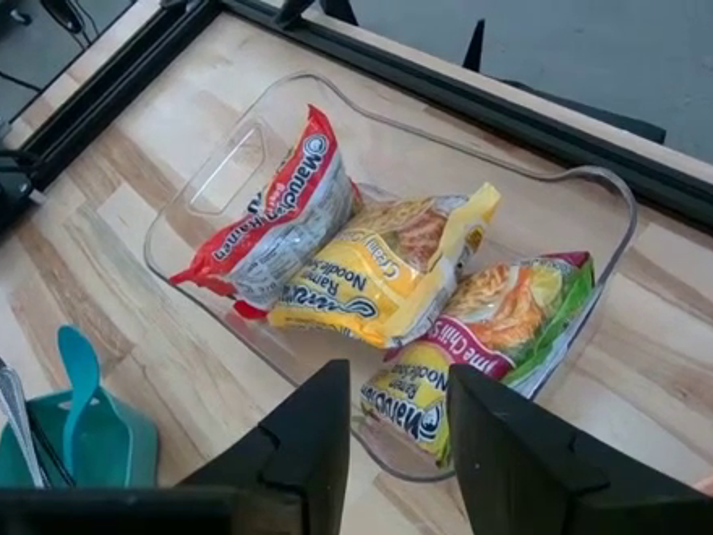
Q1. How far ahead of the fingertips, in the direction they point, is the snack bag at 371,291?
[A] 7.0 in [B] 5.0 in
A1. A

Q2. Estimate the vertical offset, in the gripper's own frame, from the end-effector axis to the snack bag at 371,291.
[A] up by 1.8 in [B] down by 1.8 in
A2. B

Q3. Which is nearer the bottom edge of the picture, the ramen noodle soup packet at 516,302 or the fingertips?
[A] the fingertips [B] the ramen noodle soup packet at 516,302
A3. A

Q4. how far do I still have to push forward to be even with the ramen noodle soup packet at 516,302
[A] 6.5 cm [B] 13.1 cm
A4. B

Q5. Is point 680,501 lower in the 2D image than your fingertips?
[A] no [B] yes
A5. B

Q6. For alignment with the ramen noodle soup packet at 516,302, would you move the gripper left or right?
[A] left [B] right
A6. B

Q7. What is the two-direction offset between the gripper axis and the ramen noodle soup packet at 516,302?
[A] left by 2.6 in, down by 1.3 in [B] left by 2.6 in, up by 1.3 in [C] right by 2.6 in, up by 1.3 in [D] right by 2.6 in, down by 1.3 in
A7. D

